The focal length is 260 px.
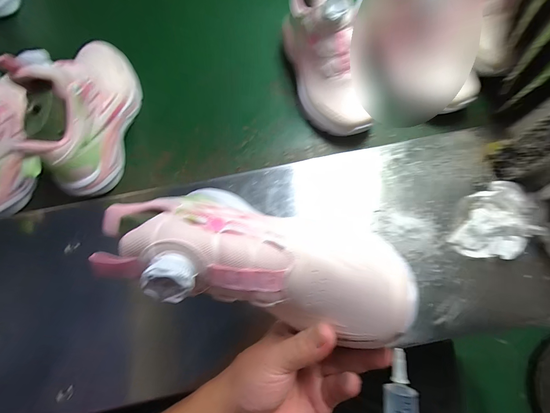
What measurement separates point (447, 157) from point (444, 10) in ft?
0.59

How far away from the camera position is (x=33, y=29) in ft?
1.63

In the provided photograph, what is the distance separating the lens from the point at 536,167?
0.28m

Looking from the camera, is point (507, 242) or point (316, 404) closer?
point (316, 404)

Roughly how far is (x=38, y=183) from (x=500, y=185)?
0.61 metres

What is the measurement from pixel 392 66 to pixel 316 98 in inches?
4.41

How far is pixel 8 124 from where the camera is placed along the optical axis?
335mm

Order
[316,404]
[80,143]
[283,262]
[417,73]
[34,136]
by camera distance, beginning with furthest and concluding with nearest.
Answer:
1. [417,73]
2. [80,143]
3. [34,136]
4. [316,404]
5. [283,262]

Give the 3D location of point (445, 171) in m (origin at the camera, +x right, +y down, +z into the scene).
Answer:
(0.215, -0.044, 0.333)

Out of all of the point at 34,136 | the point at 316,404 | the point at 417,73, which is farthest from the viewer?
the point at 417,73

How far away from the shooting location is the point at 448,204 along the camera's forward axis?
32.1 cm

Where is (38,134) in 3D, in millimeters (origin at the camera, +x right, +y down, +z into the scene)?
(-253, -77, 283)

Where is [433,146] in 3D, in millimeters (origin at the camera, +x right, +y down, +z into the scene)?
(207, -79, 346)

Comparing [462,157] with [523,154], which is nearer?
[523,154]

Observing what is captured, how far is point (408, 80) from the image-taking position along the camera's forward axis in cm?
36.4

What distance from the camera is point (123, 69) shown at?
394 millimetres

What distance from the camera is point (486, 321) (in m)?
0.29

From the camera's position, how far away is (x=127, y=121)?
1.286ft

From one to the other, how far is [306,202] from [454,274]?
18.6cm

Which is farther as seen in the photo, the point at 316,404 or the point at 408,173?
the point at 408,173

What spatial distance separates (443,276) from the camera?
298mm

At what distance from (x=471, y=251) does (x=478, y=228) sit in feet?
0.09

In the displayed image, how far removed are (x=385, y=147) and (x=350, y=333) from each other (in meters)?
0.27
